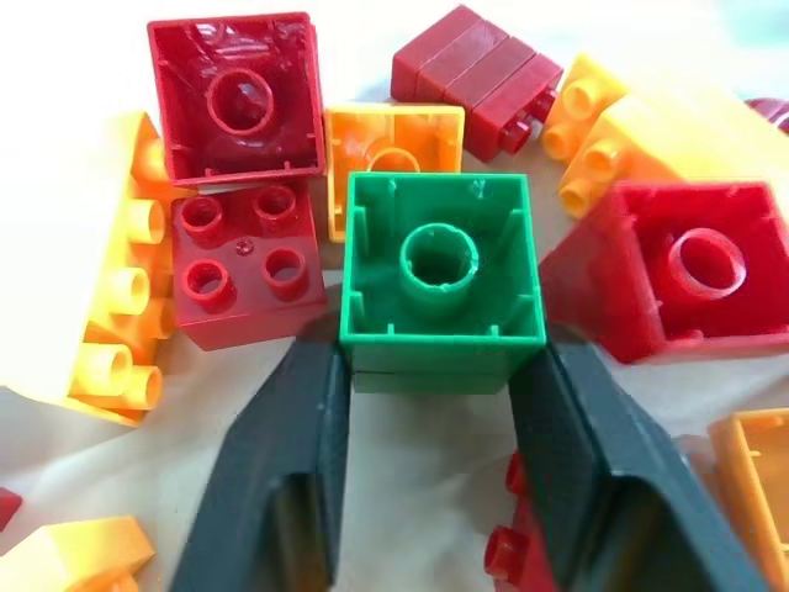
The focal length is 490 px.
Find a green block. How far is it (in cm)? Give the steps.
Position in the image: (441, 311)
Endpoints: (442, 391), (445, 174)
Apparent size = sqrt((445 - 442)**2 + (391 - 174)**2) = 217 px
Actual size ~ 4.0 cm
Distance = focal length * actual size / apparent size = 490 * 4.0 / 217 = 9.0 cm
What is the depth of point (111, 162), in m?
0.099
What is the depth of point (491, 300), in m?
0.088
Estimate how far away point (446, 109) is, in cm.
10.7
